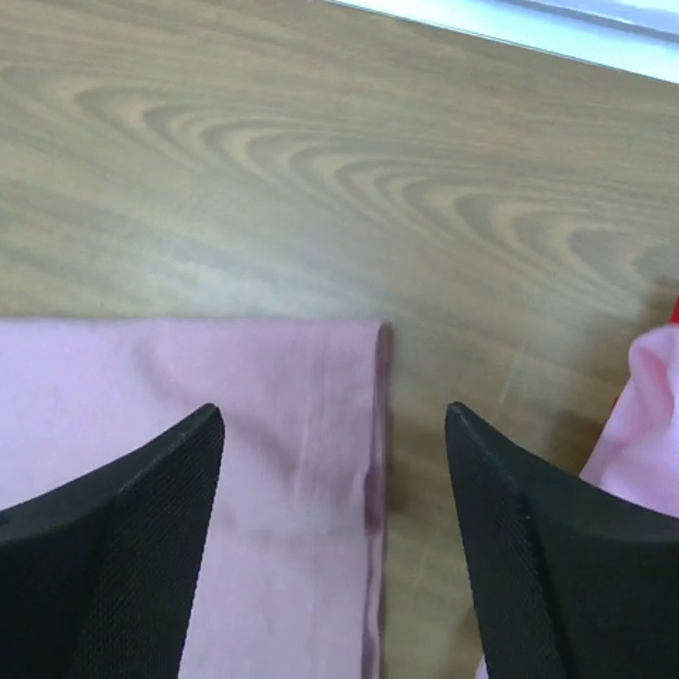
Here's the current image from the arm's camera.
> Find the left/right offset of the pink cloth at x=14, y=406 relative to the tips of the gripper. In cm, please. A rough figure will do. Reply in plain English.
Something like 14 cm left.
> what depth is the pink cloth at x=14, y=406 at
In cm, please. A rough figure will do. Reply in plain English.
Its depth is about 24 cm.
